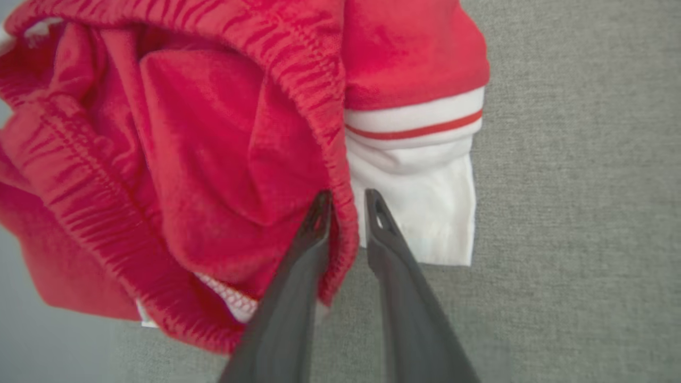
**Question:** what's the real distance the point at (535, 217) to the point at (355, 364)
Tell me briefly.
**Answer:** Roughly 102 millimetres.

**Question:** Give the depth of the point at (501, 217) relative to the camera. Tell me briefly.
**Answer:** 111 millimetres or so.

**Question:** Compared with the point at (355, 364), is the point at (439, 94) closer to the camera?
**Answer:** Yes.

